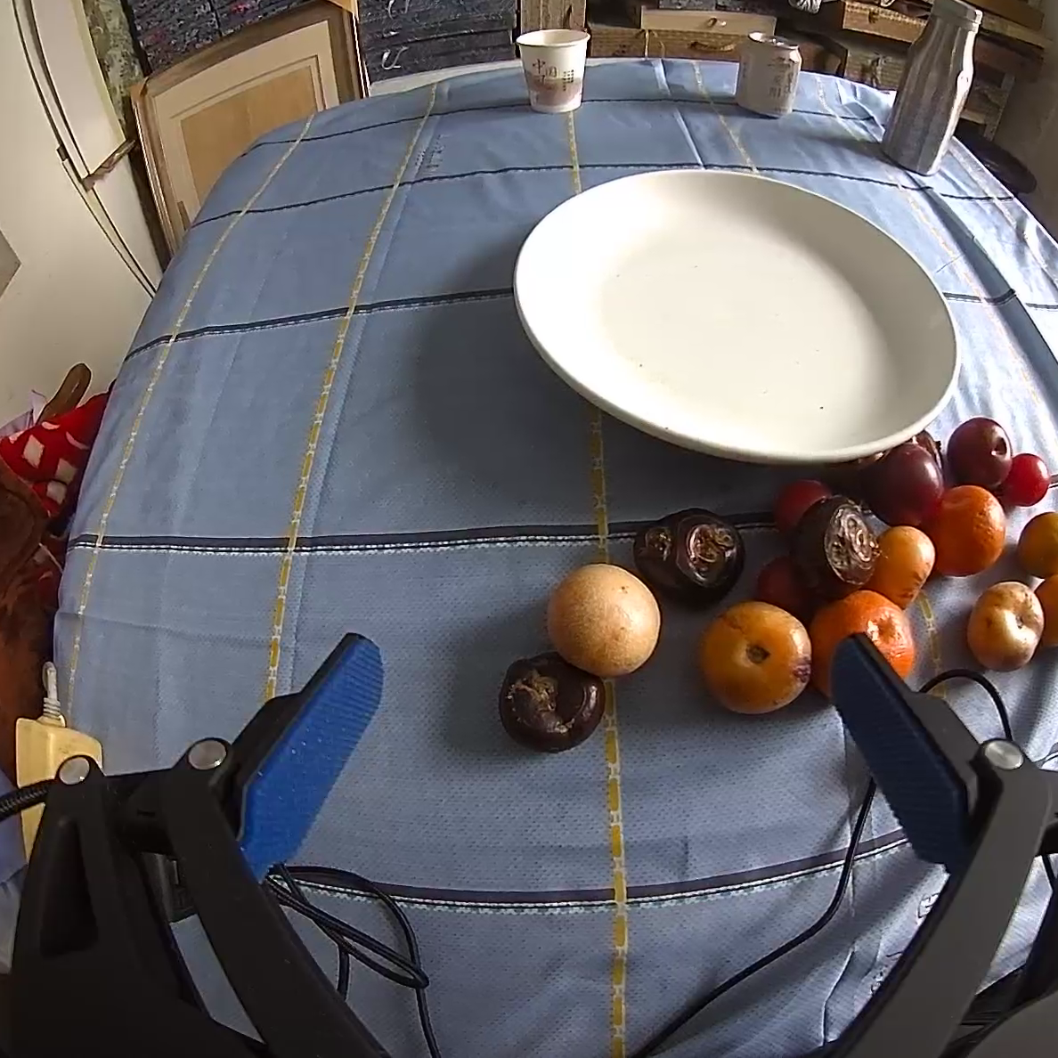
Suppose an object were set at the exact midpoint of the paper cup seen at (x=550, y=54) and the metal bottle seen at (x=936, y=83). Would it show up right of the paper cup seen at (x=550, y=54) in the image? Answer: yes
Is it false or true that the paper cup seen at (x=550, y=54) lies on the side of the metal bottle seen at (x=936, y=83) opposite the right? Answer: true
Which would a tape measure from the camera show a smaller reading for, the metal bottle seen at (x=936, y=83) or the pale round fruit seen at (x=605, y=622)? Answer: the pale round fruit
In the OpenGL convention, where the camera looks down the negative z axis, which object has the more negative z value, the dark fruit seen at (x=550, y=702) or the metal bottle seen at (x=936, y=83)? Answer: the metal bottle
If a horizontal line swept up the image from its bottom edge, which would it touch first, the metal bottle seen at (x=936, y=83) or the pale round fruit seen at (x=605, y=622)? Answer: the pale round fruit
Of the pale round fruit seen at (x=605, y=622) and the paper cup seen at (x=550, y=54), is the paper cup seen at (x=550, y=54) the one that isn't nearer the camera? Answer: yes
